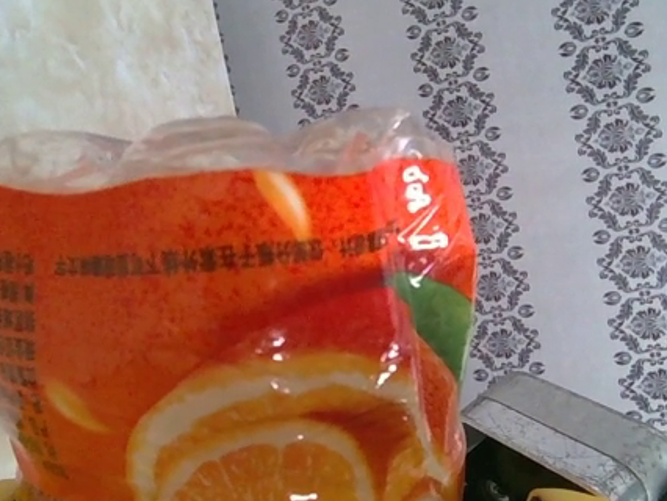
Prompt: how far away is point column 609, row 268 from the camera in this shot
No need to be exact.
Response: Approximately 0.61 m.

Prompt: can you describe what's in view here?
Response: a shiny plastic package with a fruit picture on it takes up most of the left side, and its printing looks upside down. behind it there's pale patterned wallpaper and a cream mottled surface. a worn grey metal-looking container sits at the lower right, with something yellowish at the bottom edge.

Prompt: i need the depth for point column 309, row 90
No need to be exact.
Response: Roughly 0.68 m.

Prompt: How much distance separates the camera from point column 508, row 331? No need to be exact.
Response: Estimated at 0.64 m.

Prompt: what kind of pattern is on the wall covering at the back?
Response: dark ornate floral columns

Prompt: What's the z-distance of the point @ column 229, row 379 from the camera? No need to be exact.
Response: The camera is 0.07 m from the point @ column 229, row 379.

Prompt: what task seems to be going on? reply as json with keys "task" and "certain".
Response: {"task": "possibly handling or moving a plastic package near a metal-looking container", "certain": false}

